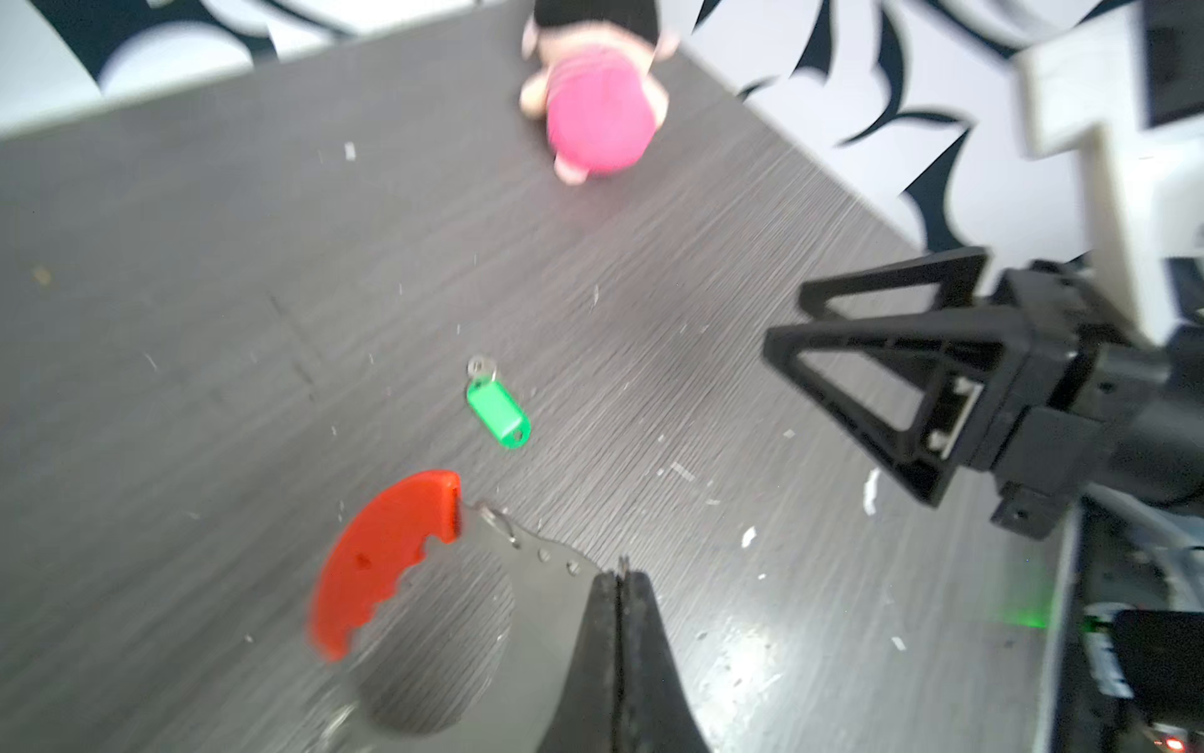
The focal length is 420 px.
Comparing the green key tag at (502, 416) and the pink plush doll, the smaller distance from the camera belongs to the green key tag.
